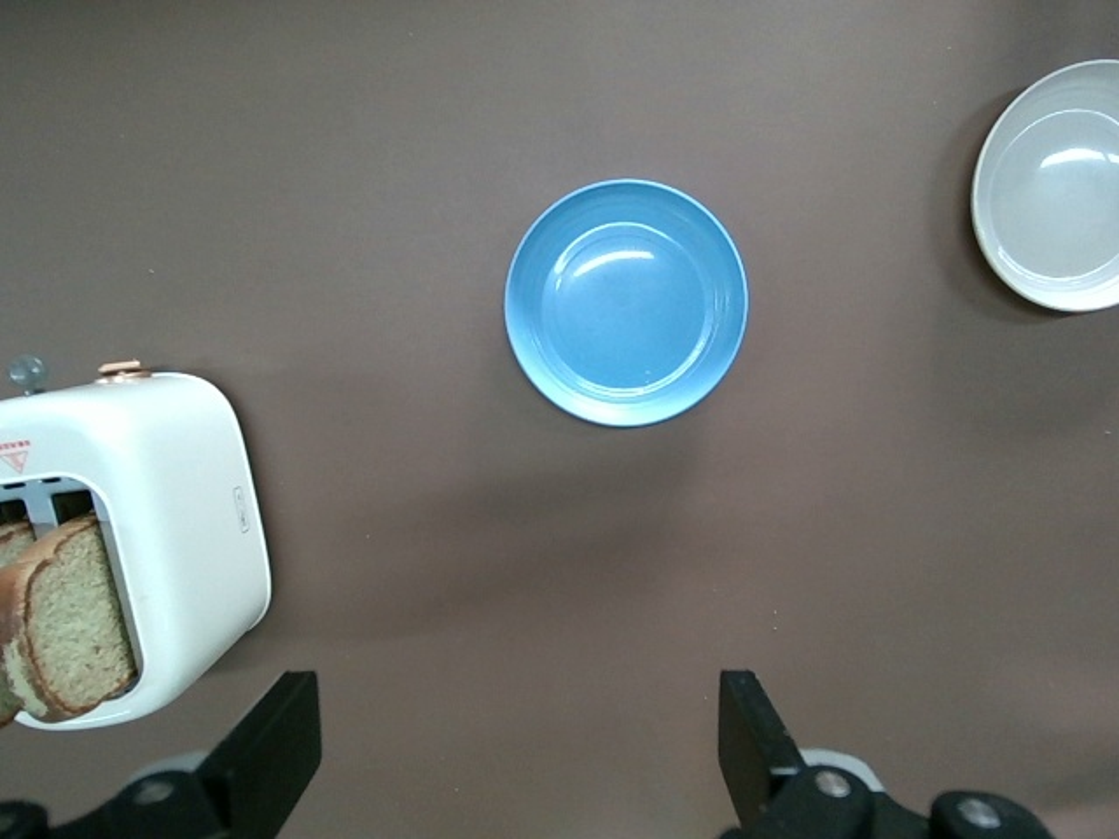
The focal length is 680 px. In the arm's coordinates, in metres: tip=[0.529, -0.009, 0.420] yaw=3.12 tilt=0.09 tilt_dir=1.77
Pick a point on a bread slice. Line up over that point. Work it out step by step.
Bread slice: pixel (63, 637)
Where the gripper would land: (543, 410)
Offset right in the picture ≈ -0.280 m
Offset up in the picture ≈ -0.094 m
Picture right, in the arm's axes = (cos(yaw), sin(yaw)) = (cos(3.12), sin(3.12)) = (-1.000, 0.022)
Picture up, in the arm's axes = (-sin(yaw), cos(yaw)) = (-0.022, -1.000)
Move = offset right × picture right + offset up × picture up = -0.280 × (-1.000, 0.022) + (-0.094) × (-0.022, -1.000) = (0.282, 0.088) m
Target = tip + move = (0.529, -0.009) + (0.282, 0.088) = (0.811, 0.079) m
Distance to move = √(0.282² + 0.088²) = 0.295 m
Lined up before the move (within 0.02 m)? 0.295 ≥ 0.02, so no
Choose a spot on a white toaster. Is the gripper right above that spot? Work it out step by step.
White toaster: pixel (137, 446)
Where the gripper would land: (543, 410)
Offset right in the picture ≈ -0.261 m
Offset up in the picture ≈ 0.005 m, after correcting for the viewing angle (in raw pixels, the point is below the landing spot)
Picture right, in the arm's axes = (cos(yaw), sin(yaw)) = (cos(3.12), sin(3.12)) = (-1.000, 0.022)
Picture up, in the arm's axes = (-sin(yaw), cos(yaw)) = (-0.022, -1.000)
Move = offset right × picture right + offset up × picture up = -0.261 × (-1.000, 0.022) + 0.005 × (-0.022, -1.000) = (0.261, -0.011) m
Target = tip + move = (0.529, -0.009) + (0.261, -0.011) = (0.790, -0.020) m
Distance to move = √(0.261² + (-0.011)²) = 0.261 m
Lined up (within 0.02 m)? 0.261 ≥ 0.02, so no
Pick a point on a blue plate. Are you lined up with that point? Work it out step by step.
Blue plate: pixel (626, 298)
Where the gripper would land: (543, 410)
Offset right in the picture ≈ 0.072 m
Offset up in the picture ≈ 0.095 m
Picture right, in the arm's axes = (cos(yaw), sin(yaw)) = (cos(3.12), sin(3.12)) = (-1.000, 0.022)
Picture up, in the arm's axes = (-sin(yaw), cos(yaw)) = (-0.022, -1.000)
Move = offset right × picture right + offset up × picture up = 0.072 × (-1.000, 0.022) + 0.095 × (-0.022, -1.000) = (-0.074, -0.093) m
Target = tip + move = (0.529, -0.009) + (-0.074, -0.093) = (0.455, -0.102) m
Distance to move = √((-0.074)² + (-0.093)²) = 0.119 m
Lined up (within 0.02 m)? 0.119 ≥ 0.02, so no
